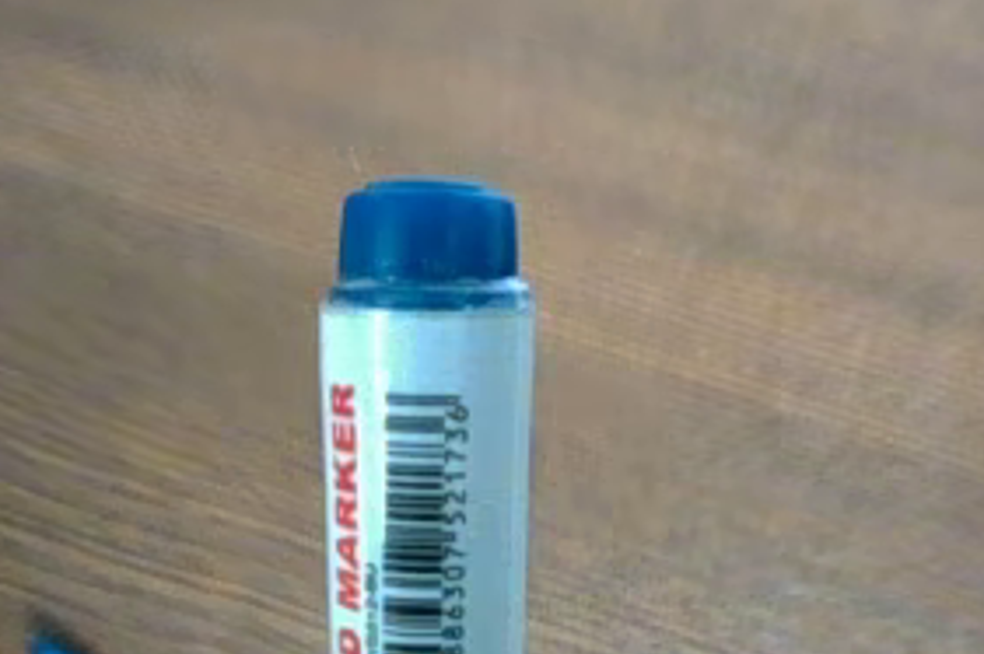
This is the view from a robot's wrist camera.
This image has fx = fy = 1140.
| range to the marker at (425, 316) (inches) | 2.9 |
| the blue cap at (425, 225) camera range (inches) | 2.9 |
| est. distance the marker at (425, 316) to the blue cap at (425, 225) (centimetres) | 0.6 |
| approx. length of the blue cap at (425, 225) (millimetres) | 12 |
